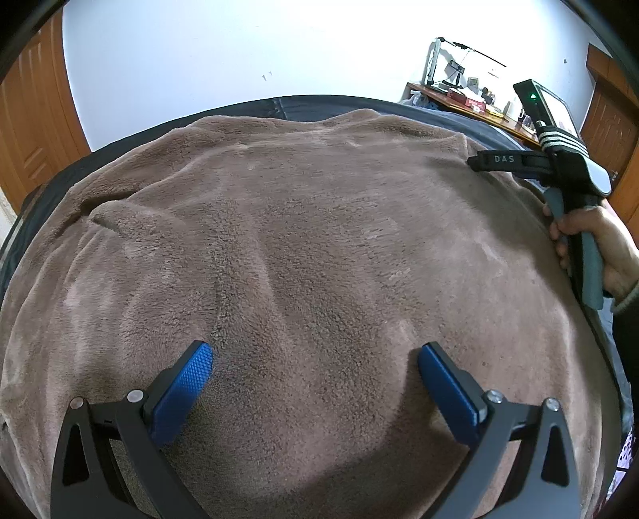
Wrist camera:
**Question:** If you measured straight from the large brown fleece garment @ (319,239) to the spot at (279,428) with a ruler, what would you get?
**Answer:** 10.2 cm

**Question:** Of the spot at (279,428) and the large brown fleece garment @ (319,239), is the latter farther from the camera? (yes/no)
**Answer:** yes

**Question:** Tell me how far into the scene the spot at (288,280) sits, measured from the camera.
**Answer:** 12.4 cm

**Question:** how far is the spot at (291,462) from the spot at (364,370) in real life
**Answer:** 5.0 cm

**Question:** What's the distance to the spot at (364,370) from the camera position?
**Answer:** 9.8 cm

